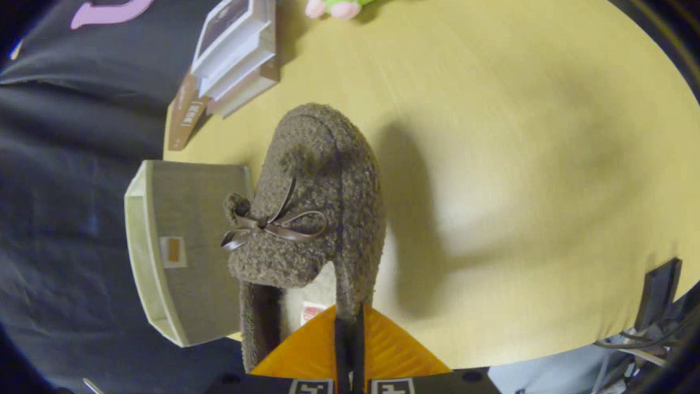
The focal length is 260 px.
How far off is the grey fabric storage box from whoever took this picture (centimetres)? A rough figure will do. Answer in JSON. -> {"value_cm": 27}
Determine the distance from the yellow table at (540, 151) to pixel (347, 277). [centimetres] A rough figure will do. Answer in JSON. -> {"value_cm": 22}
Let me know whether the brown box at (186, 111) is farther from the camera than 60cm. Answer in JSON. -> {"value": false}
